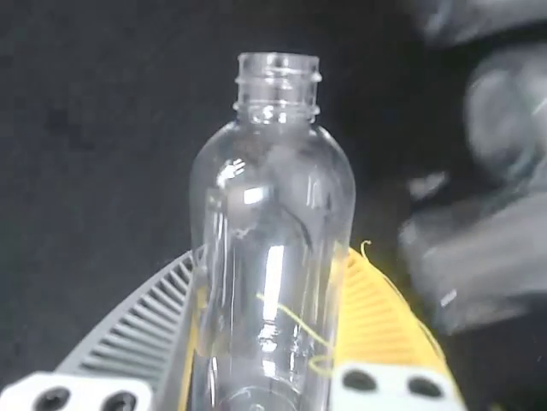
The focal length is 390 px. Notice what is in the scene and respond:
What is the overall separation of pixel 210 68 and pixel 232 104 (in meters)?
0.01

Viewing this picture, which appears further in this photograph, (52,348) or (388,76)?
(52,348)

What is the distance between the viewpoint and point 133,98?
0.13 m

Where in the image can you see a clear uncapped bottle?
(273, 163)

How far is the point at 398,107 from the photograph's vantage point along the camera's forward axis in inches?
5.21

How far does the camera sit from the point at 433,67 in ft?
0.41

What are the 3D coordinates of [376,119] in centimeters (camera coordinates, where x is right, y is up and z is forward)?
(3.9, 2.7, 13.4)

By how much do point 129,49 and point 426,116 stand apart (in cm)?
10.2

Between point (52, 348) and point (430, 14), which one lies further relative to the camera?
point (52, 348)

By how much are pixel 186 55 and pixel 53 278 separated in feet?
0.35

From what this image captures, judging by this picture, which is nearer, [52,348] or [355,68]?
[355,68]

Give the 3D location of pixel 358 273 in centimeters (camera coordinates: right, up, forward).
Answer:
(3.4, -2.6, 13.8)

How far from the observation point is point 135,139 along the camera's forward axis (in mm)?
139

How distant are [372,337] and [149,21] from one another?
0.12 metres

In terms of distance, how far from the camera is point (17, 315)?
172mm

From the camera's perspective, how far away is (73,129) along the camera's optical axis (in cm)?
13.8

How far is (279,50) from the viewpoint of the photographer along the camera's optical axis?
0.413 feet

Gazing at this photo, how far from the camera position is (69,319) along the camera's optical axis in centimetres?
17.2
